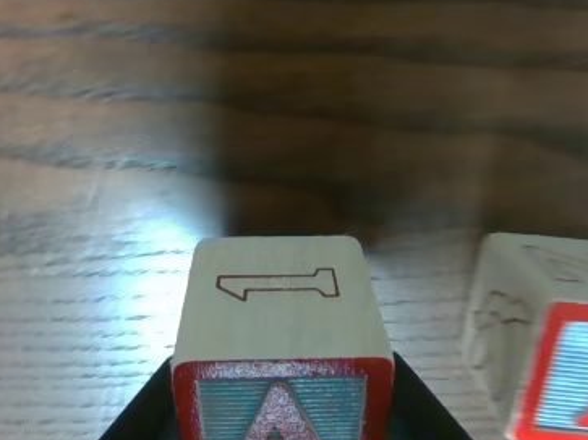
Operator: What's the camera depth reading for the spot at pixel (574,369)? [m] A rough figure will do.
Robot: About 0.09 m.
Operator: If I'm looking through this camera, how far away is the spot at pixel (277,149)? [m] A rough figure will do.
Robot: About 0.11 m.
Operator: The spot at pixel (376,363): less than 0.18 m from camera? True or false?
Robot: True.
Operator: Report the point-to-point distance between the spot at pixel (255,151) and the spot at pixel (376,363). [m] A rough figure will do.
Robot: About 0.05 m.
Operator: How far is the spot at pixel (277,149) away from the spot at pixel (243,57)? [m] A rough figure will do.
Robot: About 0.02 m.
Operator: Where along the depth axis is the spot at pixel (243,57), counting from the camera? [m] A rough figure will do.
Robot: About 0.10 m.
